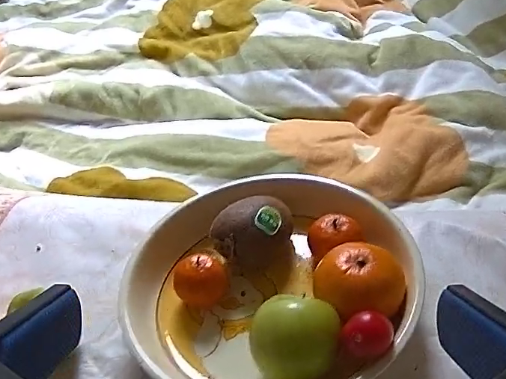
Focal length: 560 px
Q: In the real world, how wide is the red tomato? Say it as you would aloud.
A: Three centimetres.
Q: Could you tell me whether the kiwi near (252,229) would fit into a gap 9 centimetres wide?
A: Yes.
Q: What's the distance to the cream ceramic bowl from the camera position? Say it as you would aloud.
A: Forty-three centimetres.
